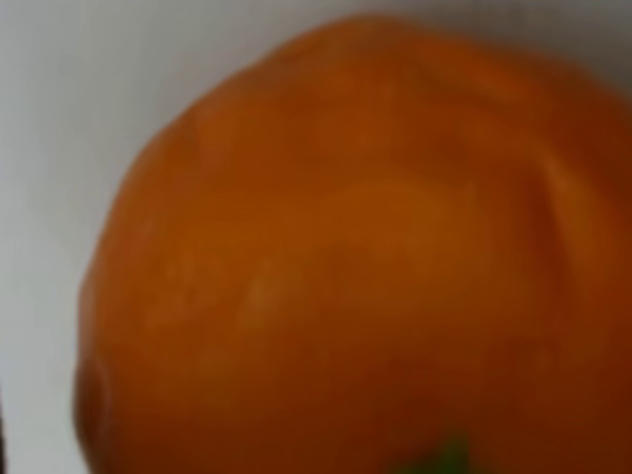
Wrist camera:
required vertical TCP shift to the orange, wrist frame (centimeters):
up by 2
